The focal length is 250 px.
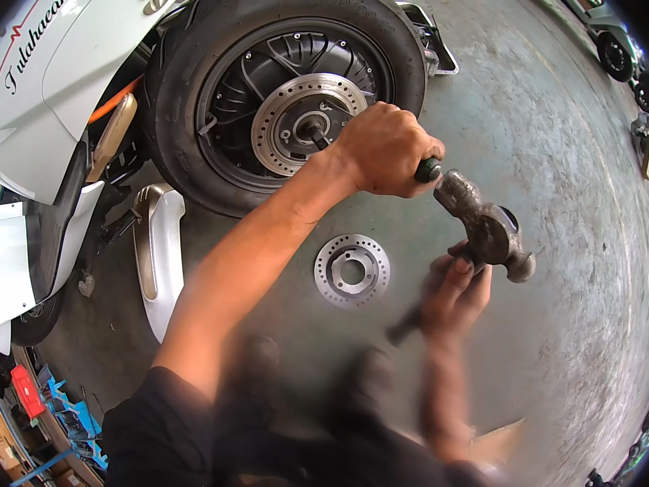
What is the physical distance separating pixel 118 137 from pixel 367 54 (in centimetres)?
36.4

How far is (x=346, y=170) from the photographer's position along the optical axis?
22.4 centimetres

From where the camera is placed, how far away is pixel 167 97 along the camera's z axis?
0.21 meters

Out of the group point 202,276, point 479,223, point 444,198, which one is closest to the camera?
point 479,223

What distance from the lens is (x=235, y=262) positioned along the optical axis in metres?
0.23

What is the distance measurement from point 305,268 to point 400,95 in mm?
423

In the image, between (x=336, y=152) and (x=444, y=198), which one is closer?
(x=444, y=198)

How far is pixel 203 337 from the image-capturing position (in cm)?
21.5

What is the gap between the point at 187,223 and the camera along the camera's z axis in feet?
2.02

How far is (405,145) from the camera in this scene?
19.1 cm

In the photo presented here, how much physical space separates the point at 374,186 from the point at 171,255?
0.56 m

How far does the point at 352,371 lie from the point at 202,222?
552 millimetres

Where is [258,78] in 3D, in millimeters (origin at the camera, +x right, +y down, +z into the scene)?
(-85, -220, 270)

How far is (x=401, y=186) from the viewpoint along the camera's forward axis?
0.22m

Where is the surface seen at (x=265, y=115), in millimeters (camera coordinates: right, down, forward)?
(-73, -163, 281)

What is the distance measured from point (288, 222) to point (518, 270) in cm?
20.5

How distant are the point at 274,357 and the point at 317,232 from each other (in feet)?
1.04

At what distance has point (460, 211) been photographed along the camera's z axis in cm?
18.5

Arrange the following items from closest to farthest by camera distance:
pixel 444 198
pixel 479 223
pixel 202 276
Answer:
pixel 479 223, pixel 444 198, pixel 202 276

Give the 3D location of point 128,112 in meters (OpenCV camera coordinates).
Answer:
(-0.219, -0.152, 0.187)

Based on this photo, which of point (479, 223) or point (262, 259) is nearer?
point (479, 223)

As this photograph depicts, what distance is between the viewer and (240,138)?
347mm

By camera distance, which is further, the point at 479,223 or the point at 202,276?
the point at 202,276
